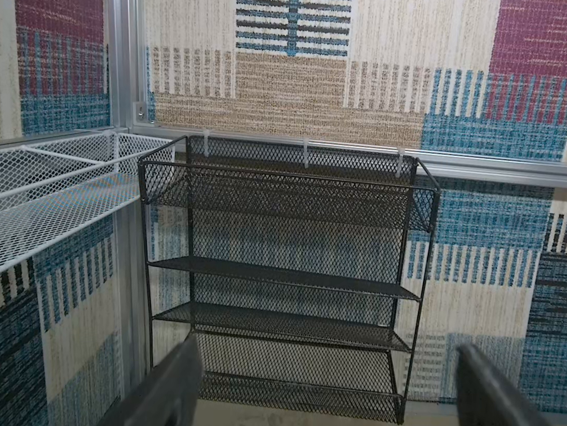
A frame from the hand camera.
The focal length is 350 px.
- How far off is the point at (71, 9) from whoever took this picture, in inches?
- roughly 16.4 in
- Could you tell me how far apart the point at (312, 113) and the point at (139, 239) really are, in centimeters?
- roughly 32.6 cm
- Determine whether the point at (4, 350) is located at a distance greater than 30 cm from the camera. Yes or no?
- yes
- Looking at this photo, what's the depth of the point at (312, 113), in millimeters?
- roughly 499 mm
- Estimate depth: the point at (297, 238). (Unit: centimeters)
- roughly 55.9 cm
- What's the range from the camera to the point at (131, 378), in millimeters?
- roughly 652 mm
